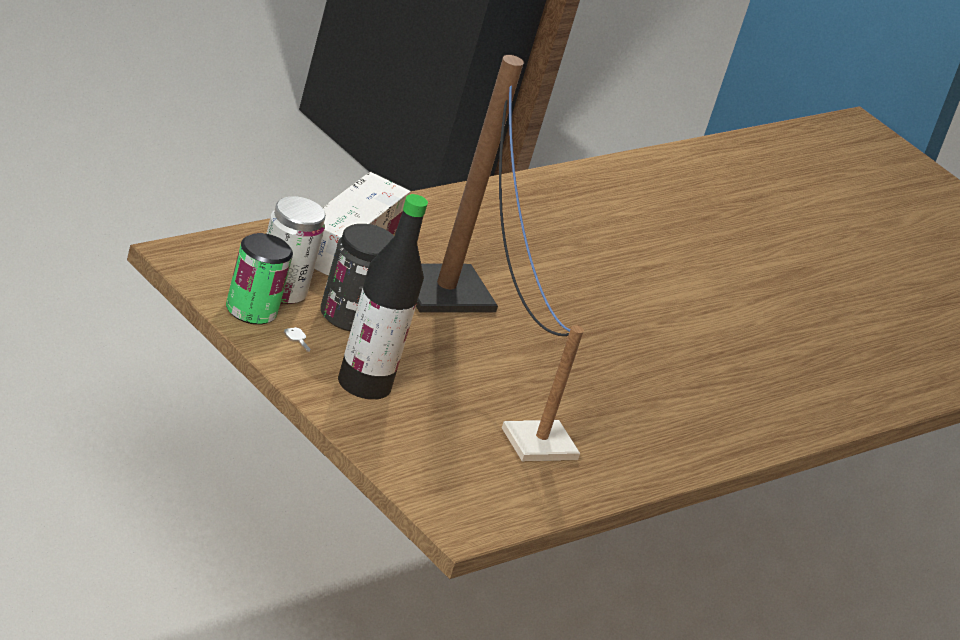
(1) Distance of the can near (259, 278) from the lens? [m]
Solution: The picture puts the can near (259, 278) at a depth of 3.96 meters.
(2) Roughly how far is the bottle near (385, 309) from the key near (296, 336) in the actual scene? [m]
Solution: Measured in 3D, the distance from the bottle near (385, 309) to the key near (296, 336) is 0.21 meters.
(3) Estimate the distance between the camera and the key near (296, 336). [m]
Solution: The camera depth at the key near (296, 336) is 4.00 meters.
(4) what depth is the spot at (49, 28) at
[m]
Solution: Measured from the camera, the spot at (49, 28) is 5.85 meters away.
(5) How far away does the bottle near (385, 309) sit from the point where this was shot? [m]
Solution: From the lens, the bottle near (385, 309) is about 3.84 meters away.
